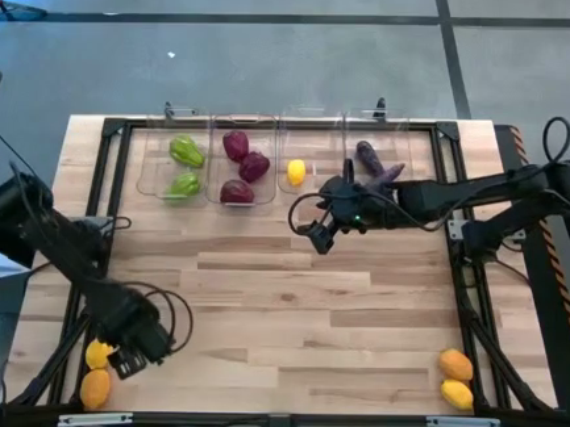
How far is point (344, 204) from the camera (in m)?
0.72
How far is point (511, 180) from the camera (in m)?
0.67
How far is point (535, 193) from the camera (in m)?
0.65
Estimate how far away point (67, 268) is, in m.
0.66
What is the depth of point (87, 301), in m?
0.83
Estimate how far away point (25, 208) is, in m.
0.68
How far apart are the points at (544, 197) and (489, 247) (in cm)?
25.2
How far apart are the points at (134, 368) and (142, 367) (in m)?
0.02
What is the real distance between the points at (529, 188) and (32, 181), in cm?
79.5
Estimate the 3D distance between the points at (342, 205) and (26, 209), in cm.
52.6
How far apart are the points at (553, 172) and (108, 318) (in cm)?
77.2
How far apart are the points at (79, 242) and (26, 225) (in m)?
0.26
